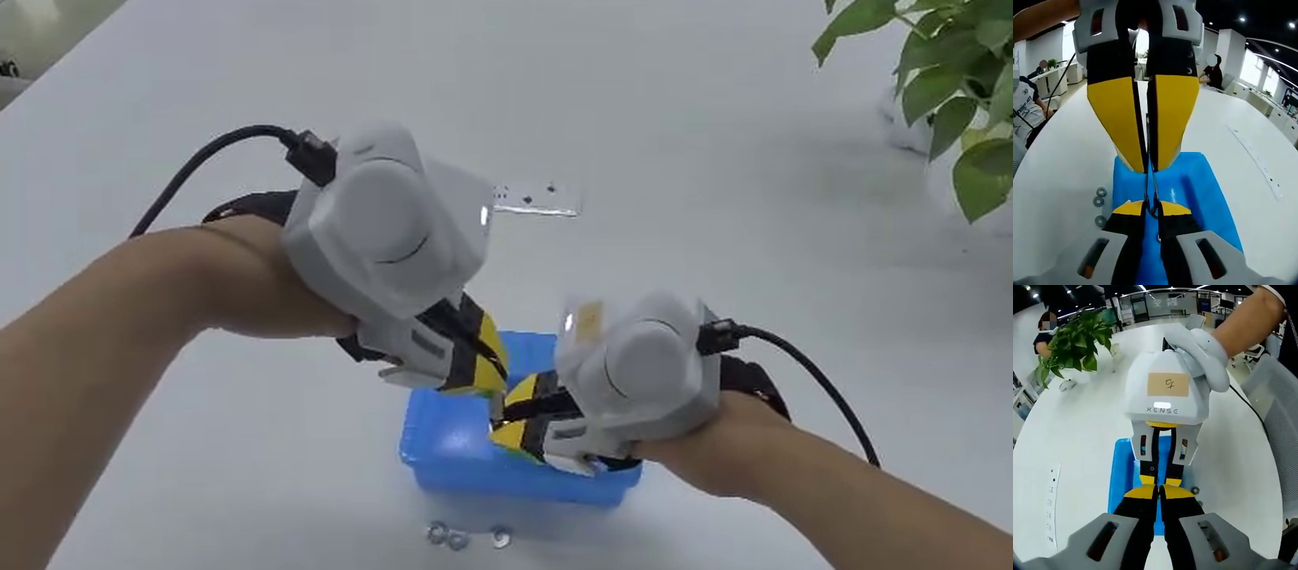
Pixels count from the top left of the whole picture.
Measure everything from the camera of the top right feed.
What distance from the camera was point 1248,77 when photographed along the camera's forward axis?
10.863ft

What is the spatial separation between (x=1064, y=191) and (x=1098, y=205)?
2.49 inches

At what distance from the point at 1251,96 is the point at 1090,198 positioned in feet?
10.642

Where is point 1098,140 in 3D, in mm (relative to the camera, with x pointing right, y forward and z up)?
(-119, 242, 5)

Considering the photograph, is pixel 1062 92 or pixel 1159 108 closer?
pixel 1159 108

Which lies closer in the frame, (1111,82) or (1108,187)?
(1111,82)

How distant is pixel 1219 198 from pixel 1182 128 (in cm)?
11.3

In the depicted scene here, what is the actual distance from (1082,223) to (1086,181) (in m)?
0.068

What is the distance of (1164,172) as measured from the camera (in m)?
0.182

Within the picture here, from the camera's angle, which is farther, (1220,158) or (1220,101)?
(1220,101)

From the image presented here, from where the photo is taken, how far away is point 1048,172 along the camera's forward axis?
15.9cm

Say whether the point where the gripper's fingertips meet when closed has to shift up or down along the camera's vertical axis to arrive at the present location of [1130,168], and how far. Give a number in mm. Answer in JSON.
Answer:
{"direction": "up", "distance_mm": 51}

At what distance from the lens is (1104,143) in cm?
23.8

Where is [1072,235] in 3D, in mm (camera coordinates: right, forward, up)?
(-105, 100, -118)

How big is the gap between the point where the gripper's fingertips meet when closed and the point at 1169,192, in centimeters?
5.3

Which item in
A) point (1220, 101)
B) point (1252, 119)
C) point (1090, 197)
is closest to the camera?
point (1090, 197)

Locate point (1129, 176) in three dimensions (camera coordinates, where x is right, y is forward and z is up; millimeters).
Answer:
(-38, 172, -49)

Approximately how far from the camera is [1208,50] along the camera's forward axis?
326.5 cm

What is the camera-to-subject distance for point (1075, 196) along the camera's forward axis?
0.471ft

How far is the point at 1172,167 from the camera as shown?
7.01 inches

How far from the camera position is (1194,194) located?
0.553 feet

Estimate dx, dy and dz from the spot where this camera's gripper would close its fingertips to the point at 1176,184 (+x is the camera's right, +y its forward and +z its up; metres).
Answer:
(0.029, 0.060, -0.001)

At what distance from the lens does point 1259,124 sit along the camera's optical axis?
0.468 m

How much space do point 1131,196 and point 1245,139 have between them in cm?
37.0

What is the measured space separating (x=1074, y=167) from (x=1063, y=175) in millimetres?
25

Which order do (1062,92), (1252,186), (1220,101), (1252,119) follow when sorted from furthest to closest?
(1062,92) → (1220,101) → (1252,119) → (1252,186)

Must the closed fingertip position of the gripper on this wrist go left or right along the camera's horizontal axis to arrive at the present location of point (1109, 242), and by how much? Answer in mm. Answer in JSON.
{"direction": "left", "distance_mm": 26}
